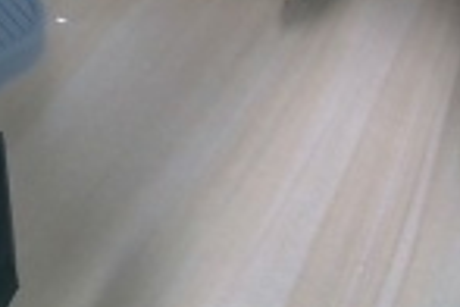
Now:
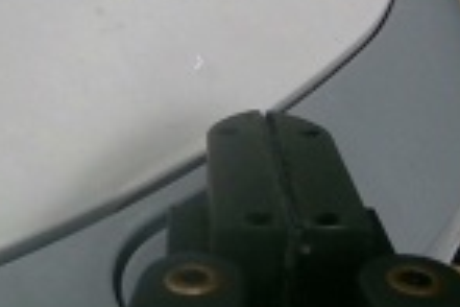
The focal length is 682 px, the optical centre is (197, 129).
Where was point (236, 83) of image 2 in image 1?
out of view
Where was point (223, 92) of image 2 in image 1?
out of view
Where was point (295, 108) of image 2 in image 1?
out of view
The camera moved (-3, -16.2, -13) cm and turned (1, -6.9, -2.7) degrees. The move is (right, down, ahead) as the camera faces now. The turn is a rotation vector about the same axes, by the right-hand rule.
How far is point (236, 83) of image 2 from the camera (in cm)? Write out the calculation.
In image 1: out of view, so can't triangulate
Depth by eye: about 10.6 cm
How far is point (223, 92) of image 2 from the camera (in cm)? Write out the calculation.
In image 1: out of view, so can't triangulate
Depth by eye: about 10.4 cm
